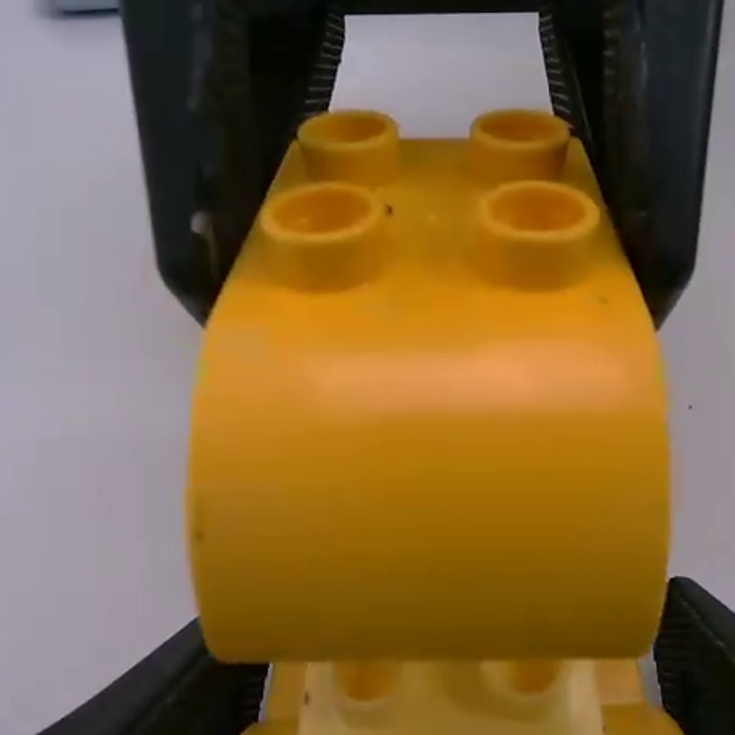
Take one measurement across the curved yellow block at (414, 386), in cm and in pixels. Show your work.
Actual span ≈ 3.2 cm
Endpoints: (196, 386), (665, 386)
Span in the image = 665 − 196 = 469 px
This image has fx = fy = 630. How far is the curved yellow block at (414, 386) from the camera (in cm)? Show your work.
Distance = focal length × actual span / span in the image = 630 × 3.2 / 469 = 4.3 cm
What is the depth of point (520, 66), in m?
0.283
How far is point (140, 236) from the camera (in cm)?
20.0
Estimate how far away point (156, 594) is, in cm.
11.7
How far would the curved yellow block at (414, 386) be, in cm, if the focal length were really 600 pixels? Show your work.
Distance = focal length × actual span / span in the image = 600 × 3.2 / 469 = 4.1 cm
